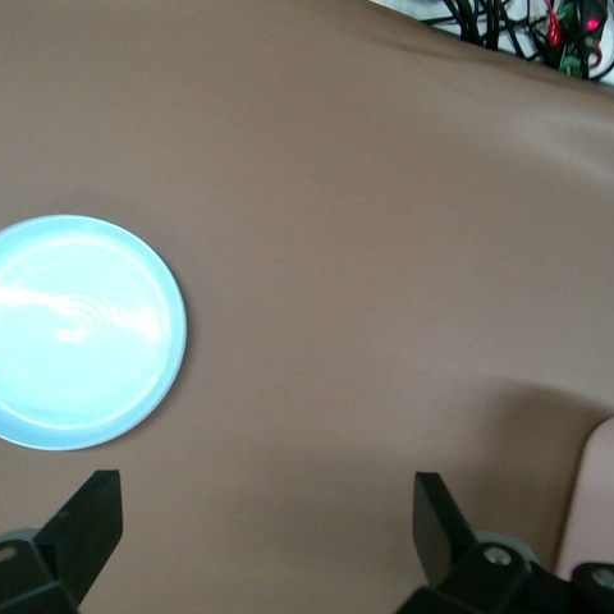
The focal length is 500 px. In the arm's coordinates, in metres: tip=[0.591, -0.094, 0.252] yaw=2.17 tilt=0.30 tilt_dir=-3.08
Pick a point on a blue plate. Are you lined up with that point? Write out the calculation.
Blue plate: pixel (59, 330)
Where the gripper would land: (239, 438)
Error right in the picture ~ -0.146 m
Error up in the picture ~ 0.090 m
Picture right, in the arm's axes = (cos(yaw), sin(yaw)) = (cos(2.17), sin(2.17)) = (-0.564, 0.826)
Picture up, in the arm's axes = (-sin(yaw), cos(yaw)) = (-0.826, -0.564)
Move = error right * picture right + error up * picture up = -0.146 * (-0.564, 0.826) + 0.090 * (-0.826, -0.564) = (0.008, -0.171) m
Target = tip + move = (0.591, -0.094) + (0.008, -0.171) = (0.599, -0.265) m
Length of the move = sqrt(0.008**2 + (-0.171)**2) = 0.171 m
Lined up (within 0.02 m)? 0.171 >= 0.02, so no
